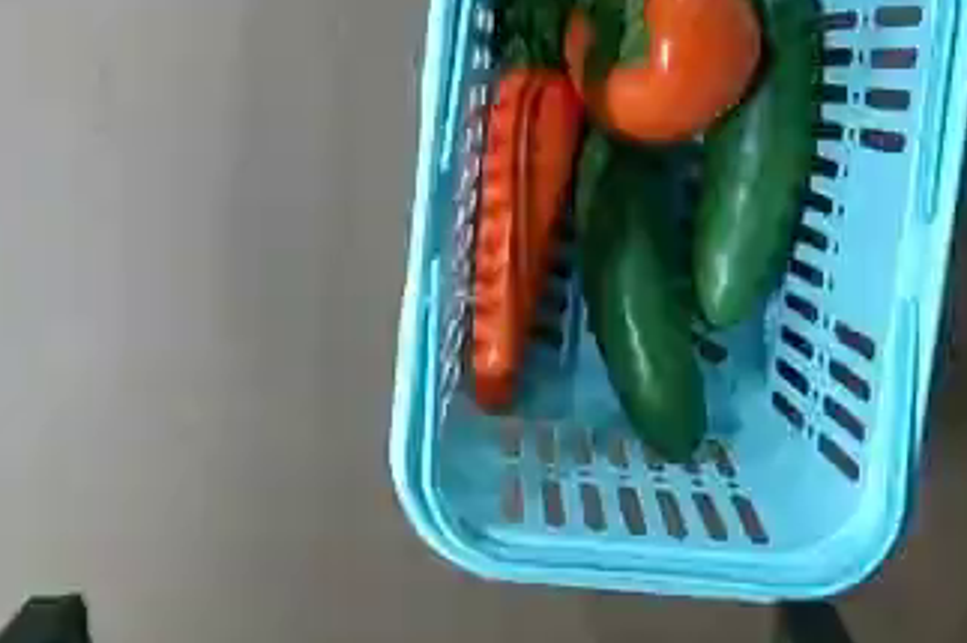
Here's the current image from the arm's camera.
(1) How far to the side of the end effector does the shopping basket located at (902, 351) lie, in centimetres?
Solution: Best guess: 16.0 centimetres right.
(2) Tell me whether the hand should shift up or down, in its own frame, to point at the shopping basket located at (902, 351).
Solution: It's down in the gripper's frame.
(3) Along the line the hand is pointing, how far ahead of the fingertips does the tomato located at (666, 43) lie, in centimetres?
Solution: About 34.0 centimetres along the axis.
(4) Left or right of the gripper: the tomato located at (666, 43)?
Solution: Right, judging by the image.
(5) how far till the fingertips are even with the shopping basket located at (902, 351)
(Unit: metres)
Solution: About 0.286 metres.
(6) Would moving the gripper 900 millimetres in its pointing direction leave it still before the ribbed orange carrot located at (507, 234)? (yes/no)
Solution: no
